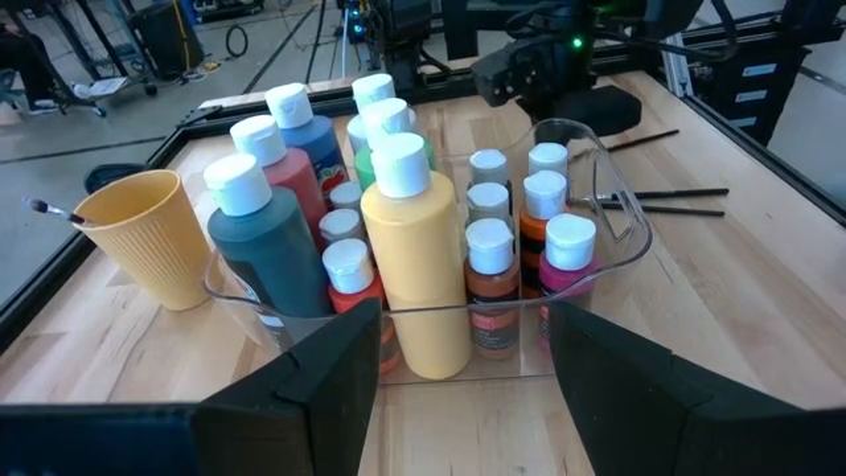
the tall yellow bottle at (410, 212) depth along approach from the jaw tips: 10 centimetres
the tall yellow bottle at (410, 212) left-right relation to gripper: Left
fingertips to the pink bottle at (257, 136): 19 centimetres
